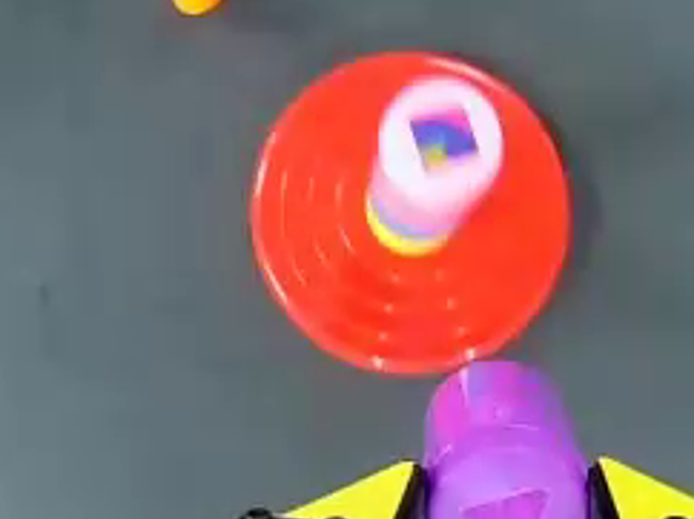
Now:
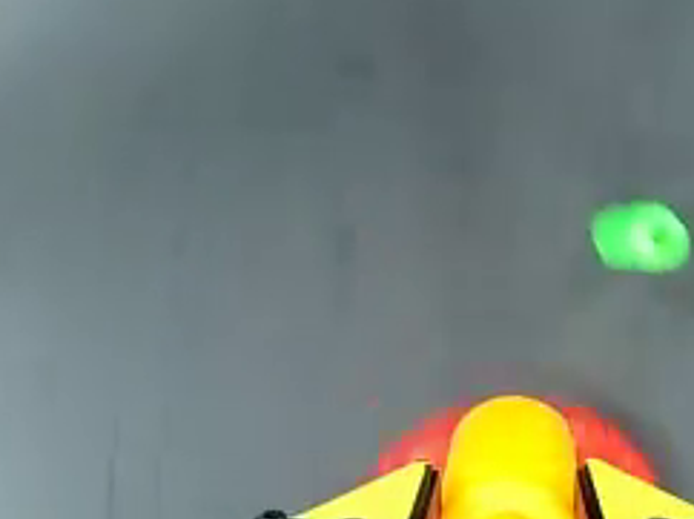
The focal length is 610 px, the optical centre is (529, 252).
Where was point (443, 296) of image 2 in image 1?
[273, 19]
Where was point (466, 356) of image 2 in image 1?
[305, 56]
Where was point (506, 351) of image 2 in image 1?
[336, 40]
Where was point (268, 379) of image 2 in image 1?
[154, 141]
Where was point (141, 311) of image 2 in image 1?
[48, 139]
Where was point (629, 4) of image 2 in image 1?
out of view
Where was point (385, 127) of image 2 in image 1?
out of view
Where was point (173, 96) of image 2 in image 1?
out of view
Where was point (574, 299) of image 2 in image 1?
out of view
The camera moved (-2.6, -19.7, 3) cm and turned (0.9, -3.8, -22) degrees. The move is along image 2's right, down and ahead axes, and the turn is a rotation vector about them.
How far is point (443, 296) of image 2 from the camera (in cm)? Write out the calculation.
In image 1: (273, 19)
Lens distortion: too large to triangulate
Estimated depth: about 29.8 cm
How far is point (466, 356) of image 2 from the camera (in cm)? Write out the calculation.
In image 1: (305, 56)
Lens distortion: too large to triangulate
Estimated depth: about 30.0 cm
